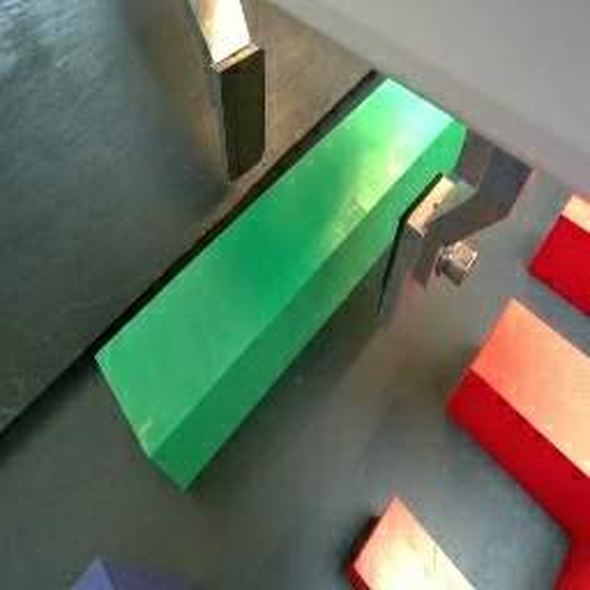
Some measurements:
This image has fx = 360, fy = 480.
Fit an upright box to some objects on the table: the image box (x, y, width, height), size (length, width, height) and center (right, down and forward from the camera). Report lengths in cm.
- green rectangular block: [97, 81, 369, 405]; [17.9, 4.0, 3.7]; [0.8, -1.6, 16.4] cm

